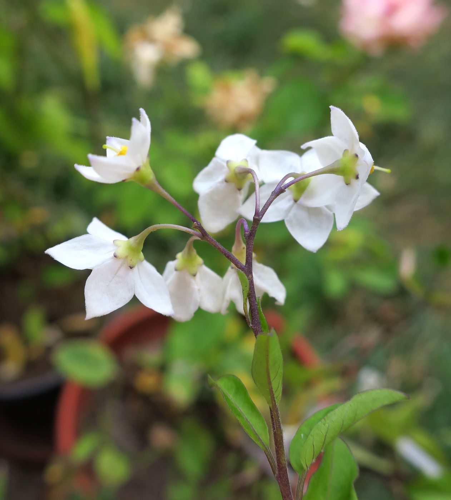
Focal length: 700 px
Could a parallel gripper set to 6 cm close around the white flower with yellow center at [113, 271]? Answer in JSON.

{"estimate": true}

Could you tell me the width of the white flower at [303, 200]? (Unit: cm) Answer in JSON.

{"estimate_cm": 2.2}

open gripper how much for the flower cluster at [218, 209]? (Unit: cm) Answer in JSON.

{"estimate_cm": 6.3}

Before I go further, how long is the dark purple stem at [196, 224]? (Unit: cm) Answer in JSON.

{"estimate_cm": 2.3}

